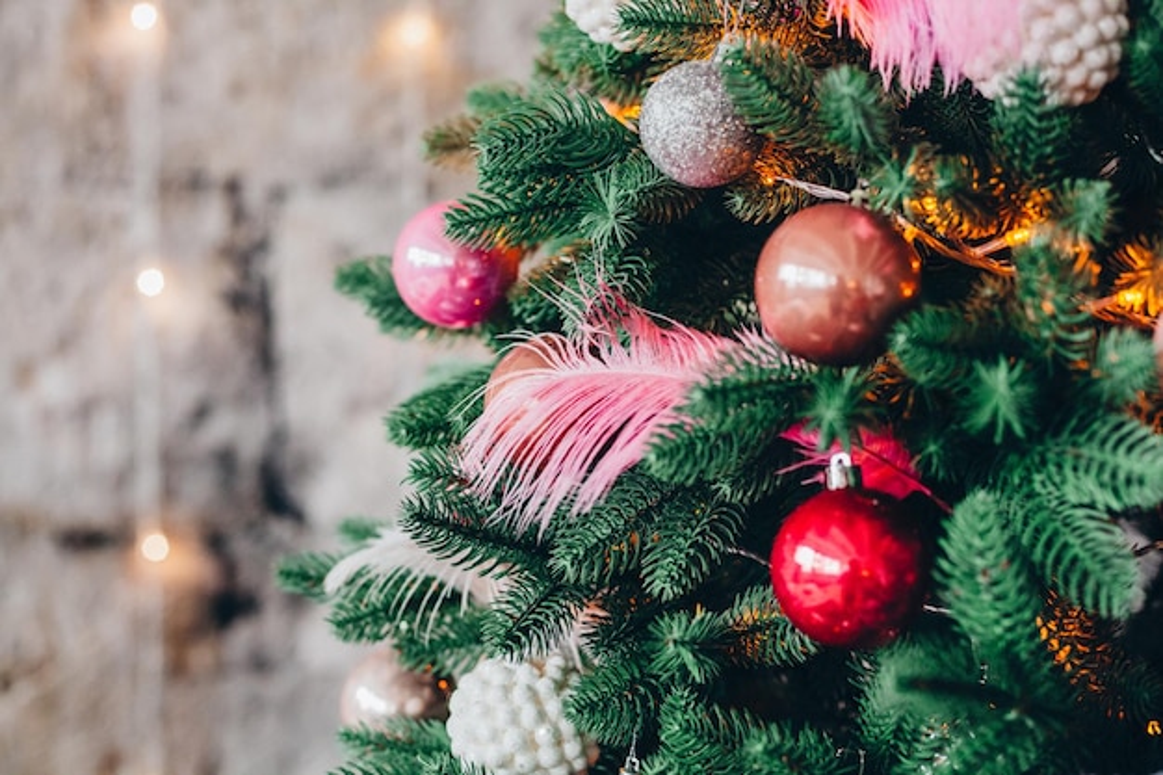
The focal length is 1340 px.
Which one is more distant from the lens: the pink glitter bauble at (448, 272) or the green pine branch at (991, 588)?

The pink glitter bauble is deeper.

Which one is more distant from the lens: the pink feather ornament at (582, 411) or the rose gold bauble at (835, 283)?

The pink feather ornament is deeper.

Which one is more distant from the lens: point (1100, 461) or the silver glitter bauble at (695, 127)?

The silver glitter bauble at (695, 127) is deeper.

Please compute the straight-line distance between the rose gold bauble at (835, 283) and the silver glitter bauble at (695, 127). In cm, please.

They're about 9.8 centimeters apart.

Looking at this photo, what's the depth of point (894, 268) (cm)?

48.9 centimeters or so.

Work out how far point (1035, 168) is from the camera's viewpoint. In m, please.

Estimated at 0.506 meters.

